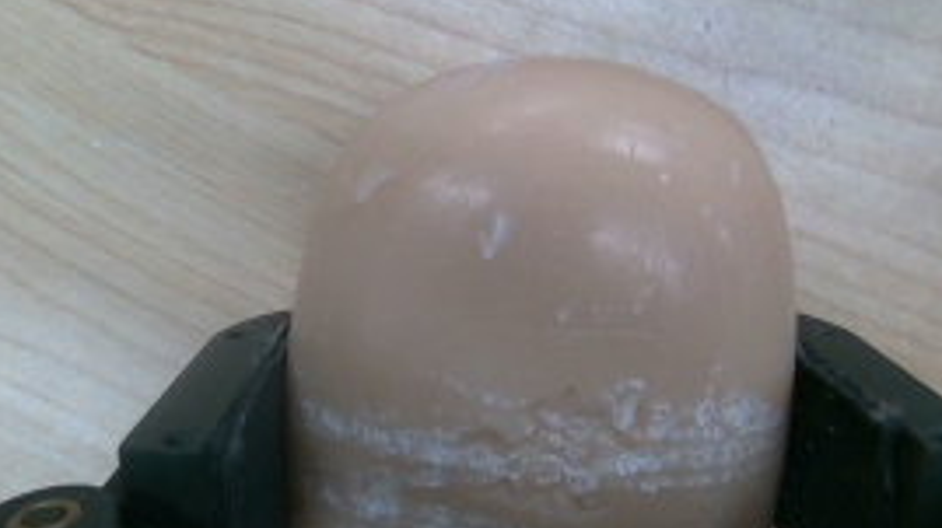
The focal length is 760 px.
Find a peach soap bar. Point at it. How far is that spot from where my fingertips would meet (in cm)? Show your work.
Where the fingertips would meet: pixel (542, 386), depth ≈ 11.2 cm
Peach soap bar: pixel (541, 340), depth ≈ 7.5 cm
Ahead = object depth − fingertip depth = 7.5 − 11.2 = -3.7 cm
Right of the fingertips ≈ -0.3 cm
Down from the fingertips ≈ -0.7 cm
Distance = √(ahead² + right² + down²) = √((-3.7)² + (-0.3)² + (-0.7)²) = 3.8 cm
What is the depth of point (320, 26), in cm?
10.9
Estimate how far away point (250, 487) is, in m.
0.076
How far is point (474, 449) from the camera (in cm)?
7.7
